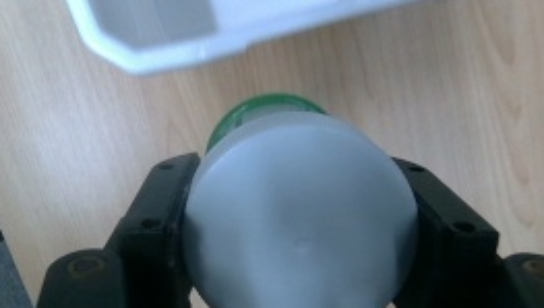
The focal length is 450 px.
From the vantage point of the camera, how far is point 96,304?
59 mm

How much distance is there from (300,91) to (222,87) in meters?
0.050

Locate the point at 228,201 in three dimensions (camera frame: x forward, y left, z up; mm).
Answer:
(78, 8, -8)

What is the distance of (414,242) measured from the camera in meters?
0.083

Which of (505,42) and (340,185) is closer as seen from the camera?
(340,185)

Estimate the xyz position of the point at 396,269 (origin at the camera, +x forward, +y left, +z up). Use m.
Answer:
(0.082, -0.022, -0.021)

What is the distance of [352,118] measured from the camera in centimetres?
29.7

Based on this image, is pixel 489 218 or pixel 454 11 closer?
pixel 454 11

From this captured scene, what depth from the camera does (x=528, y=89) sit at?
0.310m

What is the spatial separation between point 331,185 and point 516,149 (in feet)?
0.936

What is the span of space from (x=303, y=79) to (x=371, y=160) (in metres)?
0.214

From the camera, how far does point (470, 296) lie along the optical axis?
7.7 cm

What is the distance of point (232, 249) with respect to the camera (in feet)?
0.261

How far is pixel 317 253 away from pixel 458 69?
25.7cm

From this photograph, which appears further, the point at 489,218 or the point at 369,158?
the point at 489,218

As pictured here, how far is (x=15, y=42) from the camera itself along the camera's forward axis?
0.850 feet

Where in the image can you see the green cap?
(259, 114)

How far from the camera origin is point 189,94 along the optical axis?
0.280 meters

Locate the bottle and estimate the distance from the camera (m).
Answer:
(300, 228), 0.079 m
